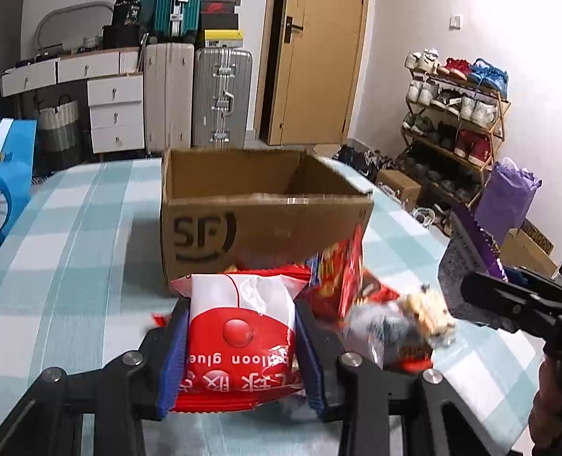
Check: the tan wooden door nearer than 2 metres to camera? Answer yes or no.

no

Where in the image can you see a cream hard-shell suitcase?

column 168, row 97

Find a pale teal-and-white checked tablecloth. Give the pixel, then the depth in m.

column 78, row 239, 0.43 metres

